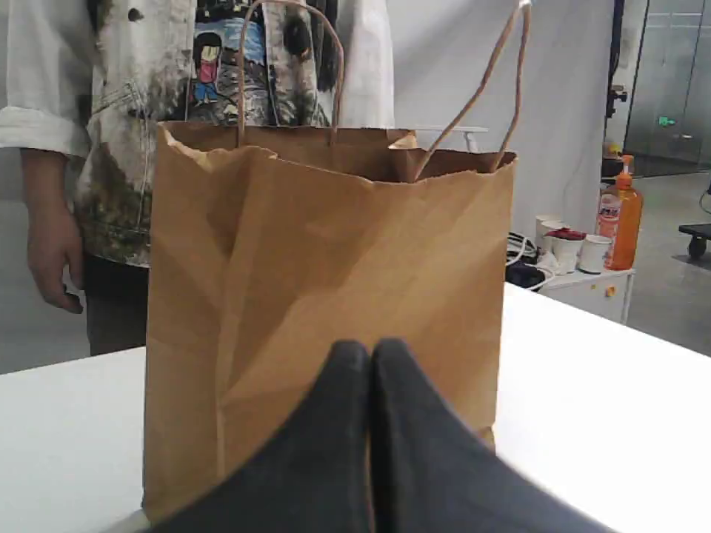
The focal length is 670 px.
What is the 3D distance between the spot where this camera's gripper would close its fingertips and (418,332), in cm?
27.0

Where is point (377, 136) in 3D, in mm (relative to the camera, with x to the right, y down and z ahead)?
(16, -94, 475)

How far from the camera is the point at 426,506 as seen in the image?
6.6 centimetres

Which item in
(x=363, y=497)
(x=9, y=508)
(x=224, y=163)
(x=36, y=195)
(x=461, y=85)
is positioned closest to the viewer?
(x=363, y=497)

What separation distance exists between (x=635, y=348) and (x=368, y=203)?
0.61 m

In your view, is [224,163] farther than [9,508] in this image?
No

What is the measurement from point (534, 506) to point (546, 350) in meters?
0.77

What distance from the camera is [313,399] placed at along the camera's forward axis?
94mm

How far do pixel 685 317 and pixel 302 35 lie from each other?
3.00 meters

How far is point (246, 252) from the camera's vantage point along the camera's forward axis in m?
0.34

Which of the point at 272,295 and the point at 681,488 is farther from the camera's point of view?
the point at 681,488

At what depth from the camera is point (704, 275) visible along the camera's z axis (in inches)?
158.04

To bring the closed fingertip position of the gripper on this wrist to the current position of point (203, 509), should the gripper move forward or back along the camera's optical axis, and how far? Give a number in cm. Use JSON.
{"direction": "back", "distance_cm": 5.6}

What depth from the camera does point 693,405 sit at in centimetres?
68.3

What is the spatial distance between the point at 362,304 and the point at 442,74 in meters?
1.26

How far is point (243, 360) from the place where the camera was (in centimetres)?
35.5

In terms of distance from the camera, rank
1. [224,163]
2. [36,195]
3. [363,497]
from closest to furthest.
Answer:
[363,497] < [224,163] < [36,195]

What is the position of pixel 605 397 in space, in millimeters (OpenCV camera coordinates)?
(255, 133, 690)

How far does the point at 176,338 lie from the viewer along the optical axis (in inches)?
15.34

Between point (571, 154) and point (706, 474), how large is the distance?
4.469 feet

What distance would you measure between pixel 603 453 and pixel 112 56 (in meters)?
0.73

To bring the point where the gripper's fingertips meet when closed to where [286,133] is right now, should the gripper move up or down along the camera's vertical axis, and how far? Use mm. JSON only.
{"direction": "up", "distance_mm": 115}

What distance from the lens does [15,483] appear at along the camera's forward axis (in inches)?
19.53

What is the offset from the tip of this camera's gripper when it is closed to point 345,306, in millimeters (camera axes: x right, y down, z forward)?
(-9, -1, 232)

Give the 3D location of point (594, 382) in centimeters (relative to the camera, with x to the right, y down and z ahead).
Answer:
(25.4, 12.3, 72.0)

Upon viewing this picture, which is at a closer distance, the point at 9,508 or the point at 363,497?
the point at 363,497

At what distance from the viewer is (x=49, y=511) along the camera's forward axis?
47.1cm
